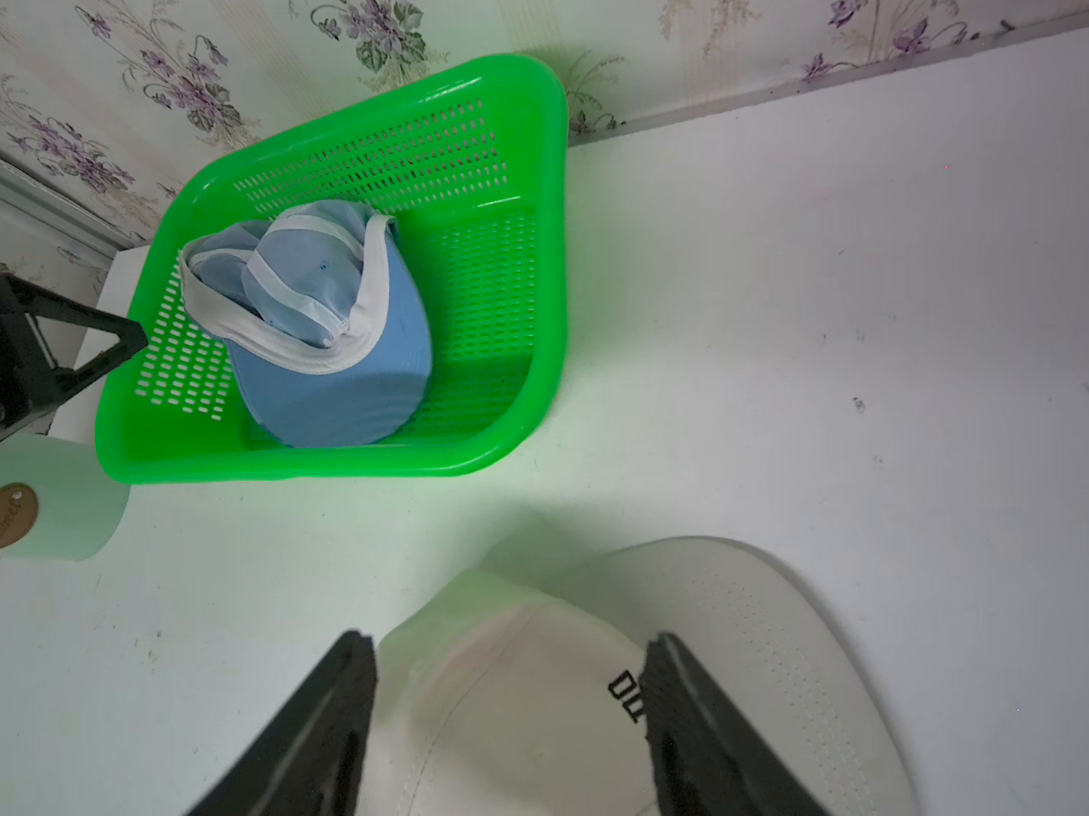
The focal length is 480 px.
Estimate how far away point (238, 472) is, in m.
0.30
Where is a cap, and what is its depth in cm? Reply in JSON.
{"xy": [310, 301], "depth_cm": 39.0}
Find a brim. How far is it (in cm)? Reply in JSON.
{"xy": [691, 588], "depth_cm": 26.5}
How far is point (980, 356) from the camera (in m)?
0.25
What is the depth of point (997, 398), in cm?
24.1
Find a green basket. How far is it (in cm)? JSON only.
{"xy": [448, 152], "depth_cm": 37.4}
